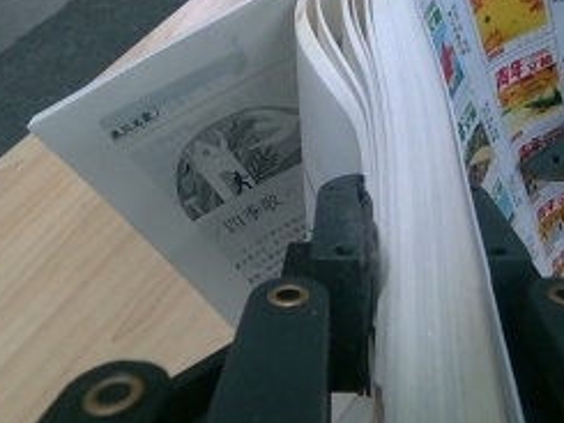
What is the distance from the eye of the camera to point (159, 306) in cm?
33.9

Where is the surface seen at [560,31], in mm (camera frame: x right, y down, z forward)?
(91, -59, 151)

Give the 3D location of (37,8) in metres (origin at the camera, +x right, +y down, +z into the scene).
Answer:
(-0.668, -0.565, 1.445)

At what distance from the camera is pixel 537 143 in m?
0.171

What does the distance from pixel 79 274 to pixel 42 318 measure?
0.111 feet

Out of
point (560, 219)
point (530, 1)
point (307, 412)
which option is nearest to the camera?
point (307, 412)

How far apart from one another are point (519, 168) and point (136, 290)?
259 mm

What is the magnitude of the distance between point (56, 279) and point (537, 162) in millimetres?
313

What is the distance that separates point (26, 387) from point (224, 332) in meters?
0.121

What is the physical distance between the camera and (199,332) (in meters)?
0.327

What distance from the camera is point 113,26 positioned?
1.373m

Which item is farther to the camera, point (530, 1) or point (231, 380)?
point (530, 1)

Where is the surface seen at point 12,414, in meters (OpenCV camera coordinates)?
(-0.156, 0.119, 0.320)

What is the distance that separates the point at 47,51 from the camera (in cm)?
135.1

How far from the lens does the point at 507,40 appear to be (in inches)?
5.83

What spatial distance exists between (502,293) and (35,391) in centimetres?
32.3

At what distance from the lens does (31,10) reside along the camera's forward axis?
1.440 metres

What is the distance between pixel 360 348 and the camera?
0.076 meters

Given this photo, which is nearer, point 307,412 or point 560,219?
point 307,412

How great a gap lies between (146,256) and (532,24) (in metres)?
0.286

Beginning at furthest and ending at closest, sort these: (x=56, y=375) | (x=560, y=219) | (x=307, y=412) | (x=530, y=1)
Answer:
(x=56, y=375) > (x=560, y=219) > (x=530, y=1) > (x=307, y=412)

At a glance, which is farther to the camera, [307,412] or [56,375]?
[56,375]

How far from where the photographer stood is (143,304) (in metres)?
0.341
